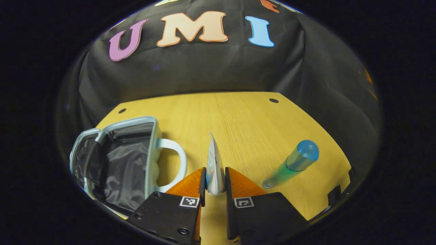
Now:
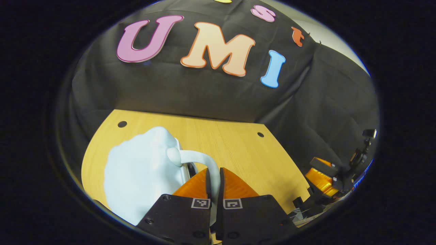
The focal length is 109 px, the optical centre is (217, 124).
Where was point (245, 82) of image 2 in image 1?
[231, 46]
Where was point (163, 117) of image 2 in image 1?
[159, 99]
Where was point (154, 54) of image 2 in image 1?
[135, 47]
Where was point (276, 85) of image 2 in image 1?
[271, 44]
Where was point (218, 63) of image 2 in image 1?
[193, 36]
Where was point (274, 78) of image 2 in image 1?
[265, 38]
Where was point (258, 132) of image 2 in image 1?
[270, 99]
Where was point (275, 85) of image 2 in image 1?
[269, 44]
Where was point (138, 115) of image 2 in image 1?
[137, 102]
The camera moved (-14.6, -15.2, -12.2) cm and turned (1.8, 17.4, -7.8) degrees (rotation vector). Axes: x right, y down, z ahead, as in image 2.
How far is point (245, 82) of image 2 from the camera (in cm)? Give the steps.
Same point in image 1: (231, 46)
Lens distortion: too large to triangulate
Estimated depth ~ 52.3 cm
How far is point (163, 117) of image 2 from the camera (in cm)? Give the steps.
Same point in image 1: (159, 99)
Lens distortion: too large to triangulate
Estimated depth ~ 53.3 cm
